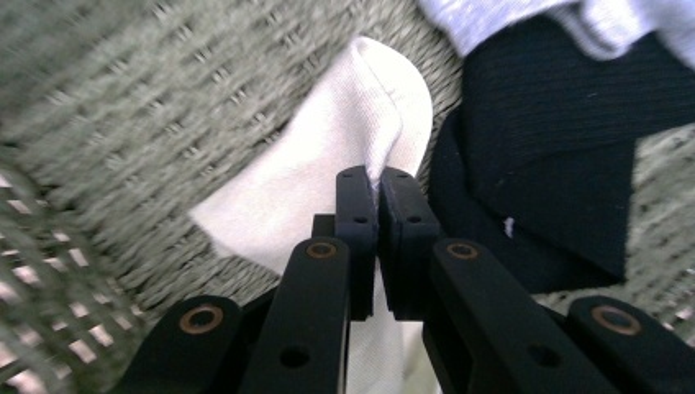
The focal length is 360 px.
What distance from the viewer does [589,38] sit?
113 millimetres

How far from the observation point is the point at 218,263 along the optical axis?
141 mm

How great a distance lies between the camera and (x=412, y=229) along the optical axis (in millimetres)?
82

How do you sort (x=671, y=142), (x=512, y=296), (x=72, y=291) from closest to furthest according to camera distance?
(x=512, y=296) < (x=72, y=291) < (x=671, y=142)

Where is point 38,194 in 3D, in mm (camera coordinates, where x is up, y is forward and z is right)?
(1, 128, -112)

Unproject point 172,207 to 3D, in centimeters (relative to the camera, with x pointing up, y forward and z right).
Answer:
(-0.4, 13.7, -6.8)

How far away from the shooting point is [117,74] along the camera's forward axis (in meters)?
0.13

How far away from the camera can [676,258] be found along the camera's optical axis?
0.480ft

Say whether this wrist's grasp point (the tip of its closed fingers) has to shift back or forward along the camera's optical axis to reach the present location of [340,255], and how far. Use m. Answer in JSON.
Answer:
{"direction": "back", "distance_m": 0.037}

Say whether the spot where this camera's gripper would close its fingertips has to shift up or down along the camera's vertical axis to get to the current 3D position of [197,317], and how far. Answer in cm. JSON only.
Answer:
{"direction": "down", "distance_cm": 1.9}

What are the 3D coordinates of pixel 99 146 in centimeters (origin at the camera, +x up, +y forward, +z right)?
(1.9, 13.3, -9.3)

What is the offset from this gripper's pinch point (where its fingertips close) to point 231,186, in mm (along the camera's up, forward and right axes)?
(6, 18, -52)

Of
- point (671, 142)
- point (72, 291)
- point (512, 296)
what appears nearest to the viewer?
point (512, 296)

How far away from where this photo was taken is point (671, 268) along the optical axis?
0.15m

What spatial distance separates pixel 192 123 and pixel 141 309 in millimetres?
75

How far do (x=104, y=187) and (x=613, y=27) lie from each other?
0.18m

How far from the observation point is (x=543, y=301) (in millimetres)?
145

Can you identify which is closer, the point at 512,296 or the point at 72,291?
the point at 512,296

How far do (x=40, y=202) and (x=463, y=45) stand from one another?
15.9cm

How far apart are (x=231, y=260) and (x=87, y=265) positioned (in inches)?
1.97

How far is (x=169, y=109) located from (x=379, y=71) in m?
0.08

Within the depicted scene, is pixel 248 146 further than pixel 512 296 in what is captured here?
Yes

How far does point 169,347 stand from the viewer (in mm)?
54

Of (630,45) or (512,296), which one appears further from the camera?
(630,45)

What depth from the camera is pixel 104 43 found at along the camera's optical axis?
0.13 m

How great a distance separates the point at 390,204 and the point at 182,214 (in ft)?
0.29

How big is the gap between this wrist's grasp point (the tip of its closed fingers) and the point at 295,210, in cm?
2.7
